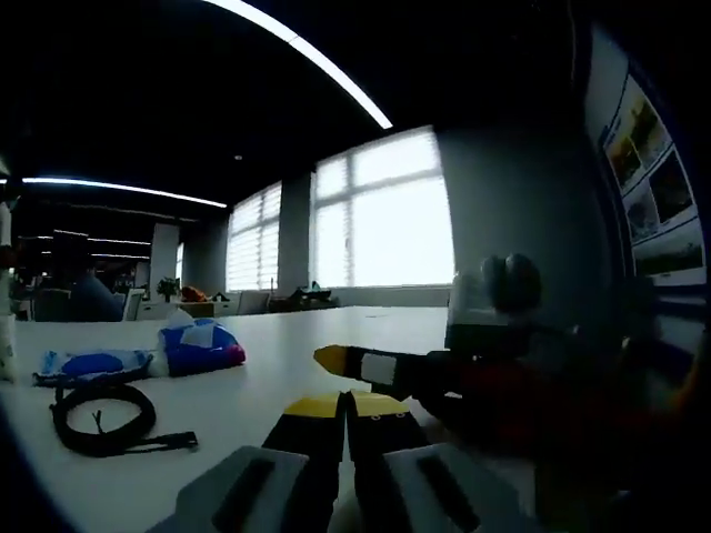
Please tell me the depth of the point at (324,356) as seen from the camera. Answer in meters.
around 0.202 m
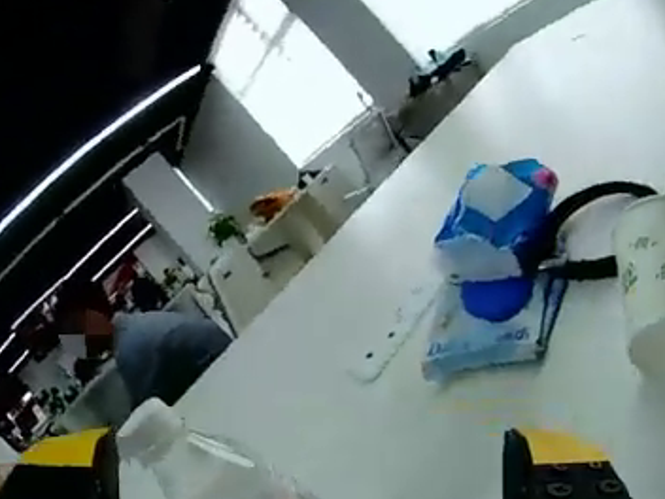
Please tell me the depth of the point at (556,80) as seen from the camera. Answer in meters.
around 0.758 m
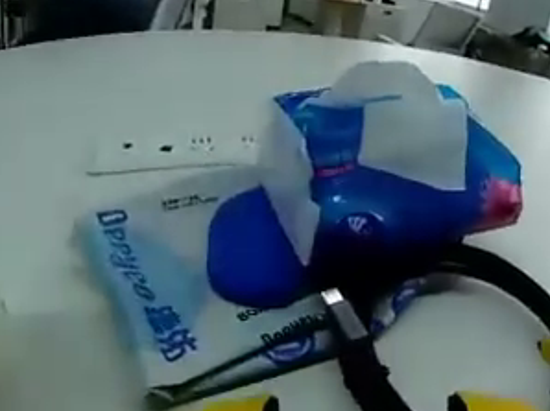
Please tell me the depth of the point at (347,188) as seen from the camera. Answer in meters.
around 0.167 m
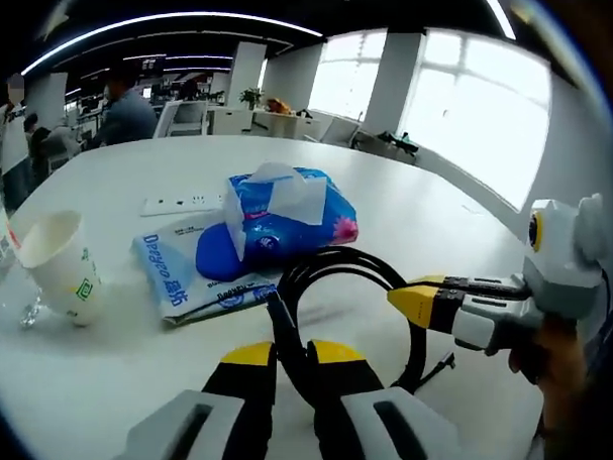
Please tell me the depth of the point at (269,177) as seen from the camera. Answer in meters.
around 0.192 m
